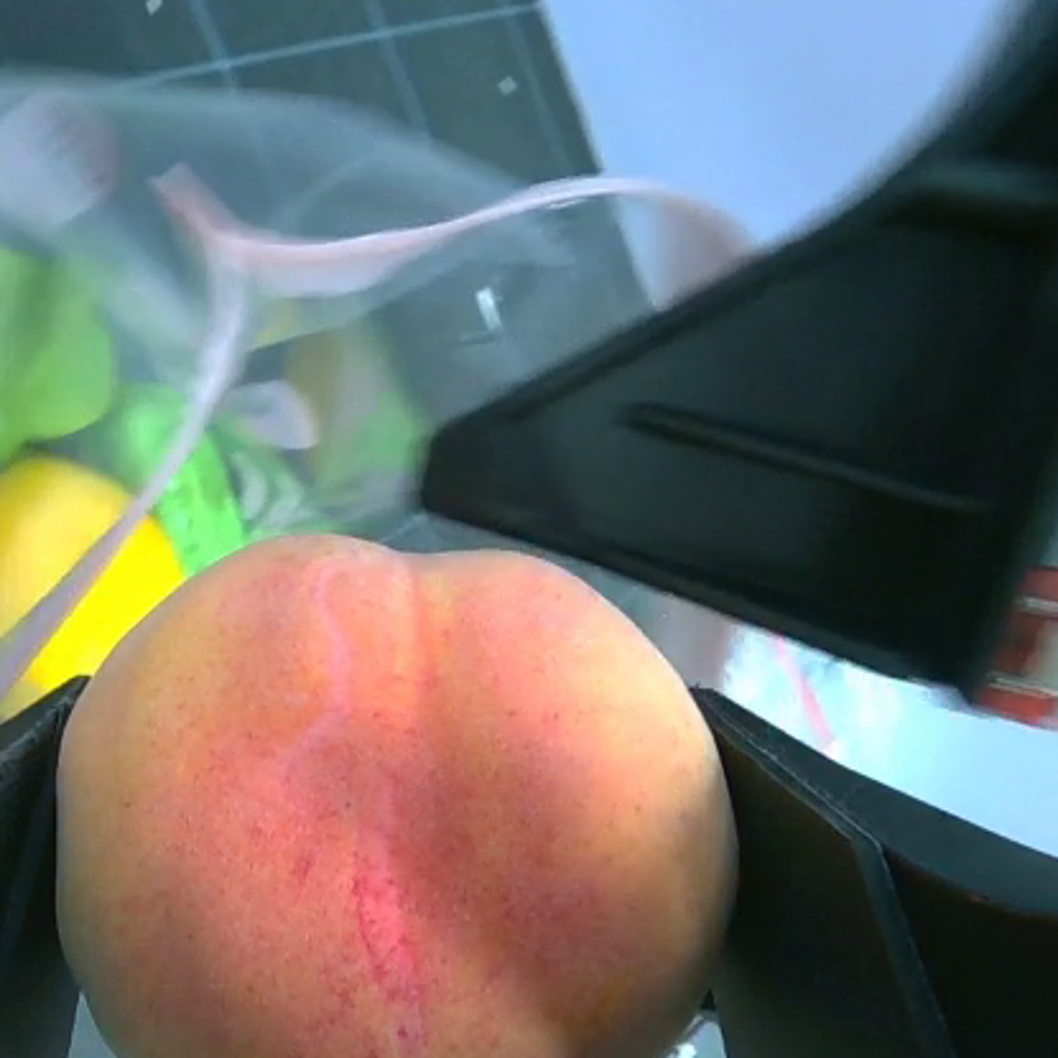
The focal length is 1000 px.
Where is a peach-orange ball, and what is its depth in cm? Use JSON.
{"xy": [396, 809], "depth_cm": 9.2}
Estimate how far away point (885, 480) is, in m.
0.136
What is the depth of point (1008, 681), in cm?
12.4
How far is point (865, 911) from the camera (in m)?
0.085
